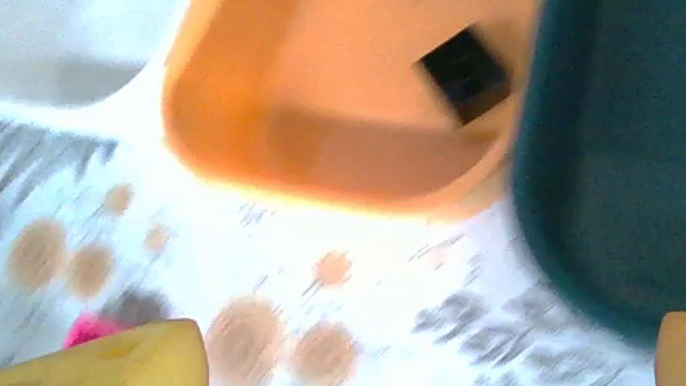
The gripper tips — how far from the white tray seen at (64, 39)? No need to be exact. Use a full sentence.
The straight-line distance between the gripper tips and the white tray seen at (64, 39) is 0.38 meters.
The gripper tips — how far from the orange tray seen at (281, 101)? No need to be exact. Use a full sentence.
The straight-line distance between the gripper tips and the orange tray seen at (281, 101) is 0.24 meters.
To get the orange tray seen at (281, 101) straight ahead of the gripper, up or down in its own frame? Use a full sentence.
For pointing at the orange tray seen at (281, 101), the required vertical shift in the gripper's frame is down.
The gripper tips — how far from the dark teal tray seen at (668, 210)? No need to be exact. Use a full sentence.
The straight-line distance between the gripper tips and the dark teal tray seen at (668, 210) is 0.17 meters.
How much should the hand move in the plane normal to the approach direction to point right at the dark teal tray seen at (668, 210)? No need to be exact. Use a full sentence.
The alignment correction needed for the dark teal tray seen at (668, 210) in the tool frame is 0.10 meters right and 0.06 meters down.
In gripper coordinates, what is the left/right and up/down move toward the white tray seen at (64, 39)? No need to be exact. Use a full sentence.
The in-plane displacement from the gripper axis to the white tray seen at (64, 39) amounts to 0.23 meters left and 0.05 meters down.
